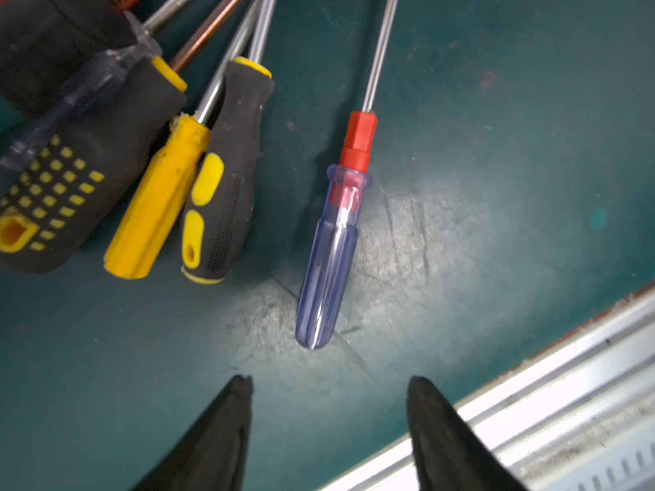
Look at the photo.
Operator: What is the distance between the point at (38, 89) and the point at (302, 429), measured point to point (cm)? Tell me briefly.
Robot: From the point at (38, 89) to the point at (302, 429) it is 18.1 cm.
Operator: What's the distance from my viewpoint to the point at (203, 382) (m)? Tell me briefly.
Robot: From the viewpoint of this photo, the point at (203, 382) is 0.149 m away.
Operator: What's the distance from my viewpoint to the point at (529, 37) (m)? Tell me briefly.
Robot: The estimated depth of the point at (529, 37) from the camera is 0.122 m.
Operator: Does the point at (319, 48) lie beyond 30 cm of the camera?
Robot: No.
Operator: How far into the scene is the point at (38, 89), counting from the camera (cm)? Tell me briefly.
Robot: The point at (38, 89) has a depth from the camera of 8.8 cm.
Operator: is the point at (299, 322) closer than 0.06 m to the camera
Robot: No.
